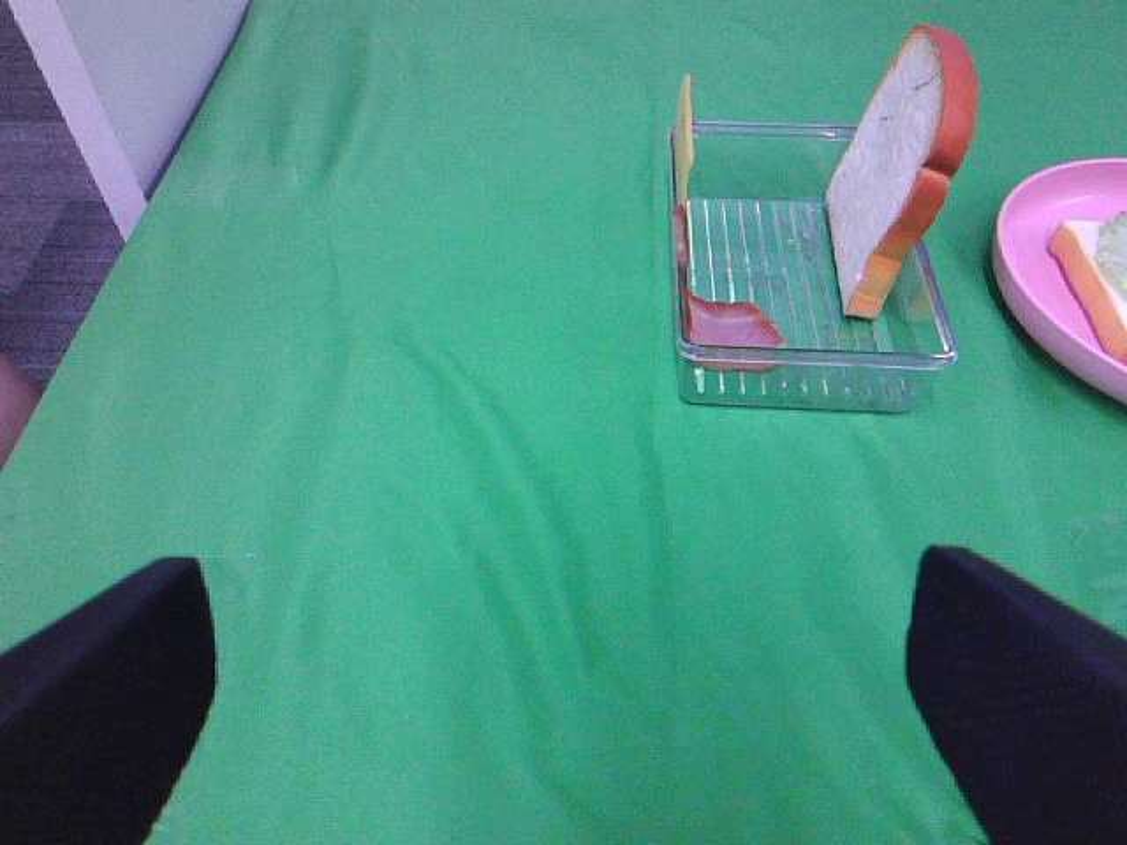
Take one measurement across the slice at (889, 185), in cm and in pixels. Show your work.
True span ≈ 13.8 cm
Edge pixels: (840, 284), (962, 40)
Span in the image = √((962 - 840)² + (284 - 40)²) = 273 px
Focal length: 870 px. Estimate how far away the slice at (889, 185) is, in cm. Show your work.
Depth = focal length · true span / span in the image = 870 · 13.8 / 273 = 44.0 cm
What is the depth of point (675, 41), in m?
0.697
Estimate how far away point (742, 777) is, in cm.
34.1
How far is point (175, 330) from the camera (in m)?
0.487
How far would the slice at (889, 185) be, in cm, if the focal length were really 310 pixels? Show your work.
Depth = focal length · true span / span in the image = 310 · 13.8 / 273 = 15.7 cm
